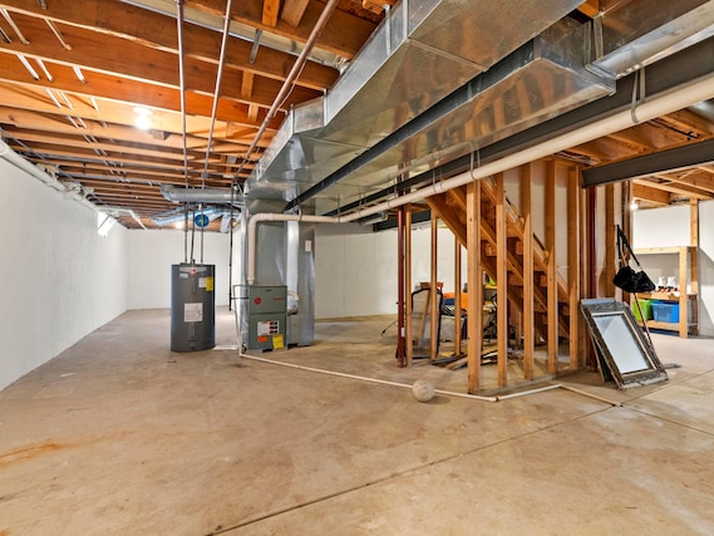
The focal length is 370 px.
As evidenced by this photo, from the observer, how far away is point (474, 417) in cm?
260

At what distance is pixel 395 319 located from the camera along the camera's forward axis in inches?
301

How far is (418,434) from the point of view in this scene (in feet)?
7.63

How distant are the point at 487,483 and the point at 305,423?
1.24 metres

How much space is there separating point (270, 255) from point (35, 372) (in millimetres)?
2757

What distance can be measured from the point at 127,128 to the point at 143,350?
115 inches

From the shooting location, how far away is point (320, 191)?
4.09 meters

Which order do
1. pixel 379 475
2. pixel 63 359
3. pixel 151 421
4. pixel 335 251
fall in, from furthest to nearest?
1. pixel 335 251
2. pixel 63 359
3. pixel 151 421
4. pixel 379 475

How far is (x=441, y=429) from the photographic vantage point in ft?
7.86

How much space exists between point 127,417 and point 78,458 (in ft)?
1.88

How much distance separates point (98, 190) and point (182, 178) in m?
1.52

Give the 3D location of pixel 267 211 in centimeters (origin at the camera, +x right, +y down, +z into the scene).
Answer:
(-125, -80, 519)

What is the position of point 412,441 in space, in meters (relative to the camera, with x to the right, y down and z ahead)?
(0.34, 1.07, 2.24)

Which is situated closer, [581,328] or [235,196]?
[581,328]

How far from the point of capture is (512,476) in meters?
1.84

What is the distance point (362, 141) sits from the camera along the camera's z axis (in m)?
2.49

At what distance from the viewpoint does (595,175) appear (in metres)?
3.66

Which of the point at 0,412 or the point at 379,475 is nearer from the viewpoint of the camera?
the point at 379,475

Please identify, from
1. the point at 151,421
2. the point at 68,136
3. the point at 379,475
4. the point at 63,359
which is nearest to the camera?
the point at 379,475

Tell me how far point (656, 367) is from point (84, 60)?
514 cm

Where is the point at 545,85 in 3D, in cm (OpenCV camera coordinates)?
(89, -86, 171)

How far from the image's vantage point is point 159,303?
9.66 metres

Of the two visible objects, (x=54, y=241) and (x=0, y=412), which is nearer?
(x=0, y=412)
